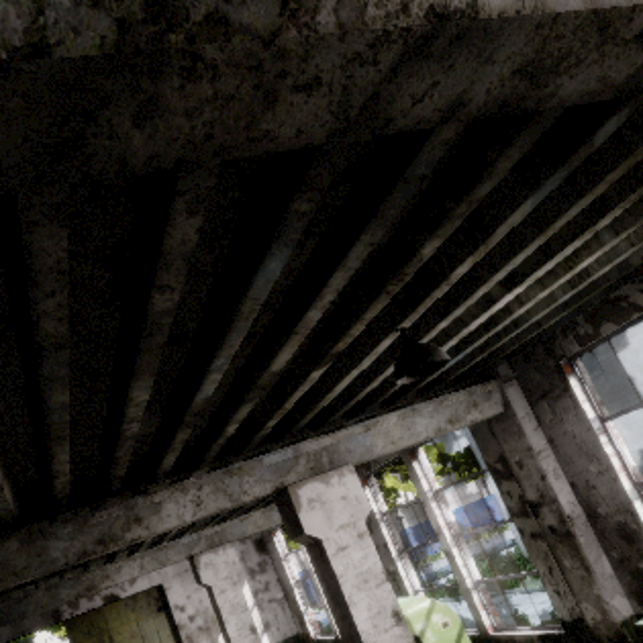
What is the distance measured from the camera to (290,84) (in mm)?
1180

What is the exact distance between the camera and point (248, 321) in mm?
3669

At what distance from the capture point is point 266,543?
18.3 m

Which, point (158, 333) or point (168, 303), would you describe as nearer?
point (168, 303)

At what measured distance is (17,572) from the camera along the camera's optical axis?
560cm

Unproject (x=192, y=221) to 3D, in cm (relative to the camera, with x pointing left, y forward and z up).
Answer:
(50, 251, 36)

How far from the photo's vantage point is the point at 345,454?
7367mm

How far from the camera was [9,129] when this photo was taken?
38.4 inches

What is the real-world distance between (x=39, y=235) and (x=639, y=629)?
20.1 feet

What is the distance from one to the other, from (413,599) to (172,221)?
9057mm

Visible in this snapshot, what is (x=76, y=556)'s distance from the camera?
5.87m

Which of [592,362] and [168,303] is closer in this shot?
[168,303]

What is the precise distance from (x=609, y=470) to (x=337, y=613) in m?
3.45

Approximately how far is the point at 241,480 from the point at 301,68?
6.05 m

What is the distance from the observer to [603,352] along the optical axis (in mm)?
19857

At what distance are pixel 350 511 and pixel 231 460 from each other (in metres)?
1.49

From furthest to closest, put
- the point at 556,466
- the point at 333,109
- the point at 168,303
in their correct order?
1. the point at 556,466
2. the point at 168,303
3. the point at 333,109

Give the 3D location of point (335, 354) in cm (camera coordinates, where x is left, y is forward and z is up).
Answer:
(-8, 503, -29)

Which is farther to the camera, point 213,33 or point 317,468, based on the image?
point 317,468

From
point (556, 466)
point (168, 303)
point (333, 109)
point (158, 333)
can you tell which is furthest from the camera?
point (556, 466)

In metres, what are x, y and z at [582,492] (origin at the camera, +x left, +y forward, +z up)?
(-3.06, 7.98, -2.11)

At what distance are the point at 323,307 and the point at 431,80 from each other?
265 cm

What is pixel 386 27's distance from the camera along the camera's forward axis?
46.0 inches
